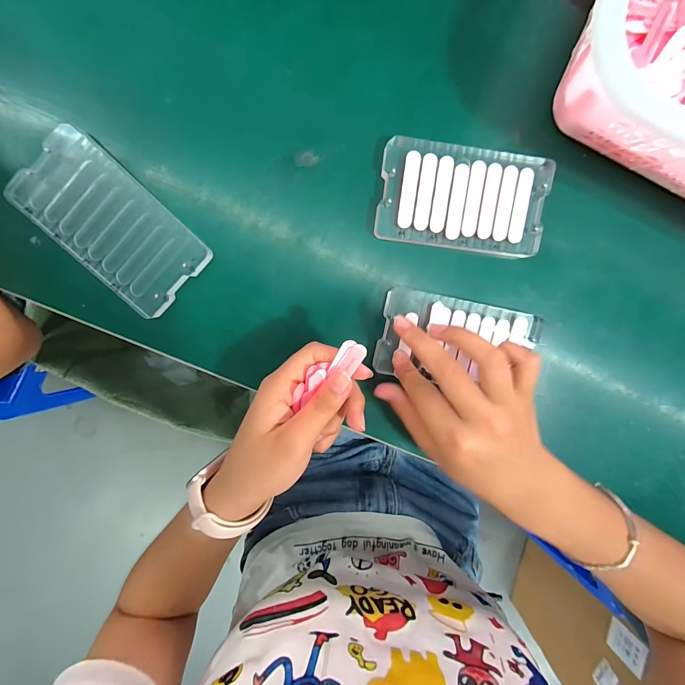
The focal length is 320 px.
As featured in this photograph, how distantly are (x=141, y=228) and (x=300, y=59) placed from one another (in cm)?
16.1

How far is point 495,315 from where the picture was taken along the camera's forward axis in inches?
9.79

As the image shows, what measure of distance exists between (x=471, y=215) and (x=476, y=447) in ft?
0.53

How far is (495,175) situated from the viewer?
0.761 ft

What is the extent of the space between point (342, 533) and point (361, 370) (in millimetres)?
214

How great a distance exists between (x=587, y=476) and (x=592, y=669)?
1069mm

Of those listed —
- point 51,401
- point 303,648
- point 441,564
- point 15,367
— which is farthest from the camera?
point 51,401

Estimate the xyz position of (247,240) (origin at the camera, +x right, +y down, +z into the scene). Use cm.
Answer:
(-7.1, -7.6, 24.1)

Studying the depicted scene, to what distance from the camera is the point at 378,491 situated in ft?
1.16

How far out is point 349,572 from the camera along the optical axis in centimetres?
26.2

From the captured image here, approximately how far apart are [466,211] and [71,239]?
279 mm

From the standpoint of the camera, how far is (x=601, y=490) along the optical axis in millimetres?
253

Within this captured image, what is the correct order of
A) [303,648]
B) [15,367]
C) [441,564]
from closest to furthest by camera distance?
[303,648] < [15,367] < [441,564]

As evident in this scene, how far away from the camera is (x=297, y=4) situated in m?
0.22

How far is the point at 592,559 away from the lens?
236 mm

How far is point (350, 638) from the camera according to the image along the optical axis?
202mm

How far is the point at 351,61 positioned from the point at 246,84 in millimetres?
74

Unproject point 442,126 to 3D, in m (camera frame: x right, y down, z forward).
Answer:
(0.073, -0.158, 0.237)

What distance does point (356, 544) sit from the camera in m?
0.32

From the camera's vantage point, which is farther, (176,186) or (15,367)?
(15,367)

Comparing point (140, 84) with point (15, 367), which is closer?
point (140, 84)

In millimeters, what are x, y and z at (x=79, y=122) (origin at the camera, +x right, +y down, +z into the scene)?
(-177, -148, 219)

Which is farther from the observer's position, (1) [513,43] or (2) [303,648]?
(1) [513,43]
